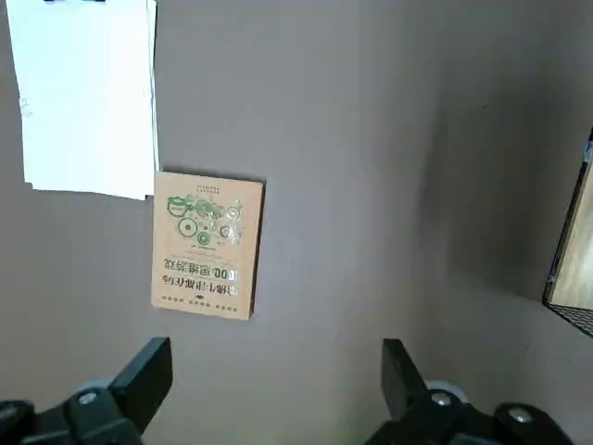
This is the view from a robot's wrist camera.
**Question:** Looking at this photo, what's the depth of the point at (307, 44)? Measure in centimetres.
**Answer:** 52.1

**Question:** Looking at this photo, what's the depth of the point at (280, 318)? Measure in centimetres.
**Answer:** 61.3

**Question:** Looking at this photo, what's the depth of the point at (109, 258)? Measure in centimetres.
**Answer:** 61.5

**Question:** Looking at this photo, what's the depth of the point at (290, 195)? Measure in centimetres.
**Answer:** 56.8

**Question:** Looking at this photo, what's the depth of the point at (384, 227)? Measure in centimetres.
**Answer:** 56.8

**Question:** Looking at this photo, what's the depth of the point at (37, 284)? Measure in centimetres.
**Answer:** 63.7

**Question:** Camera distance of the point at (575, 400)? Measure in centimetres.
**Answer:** 60.2

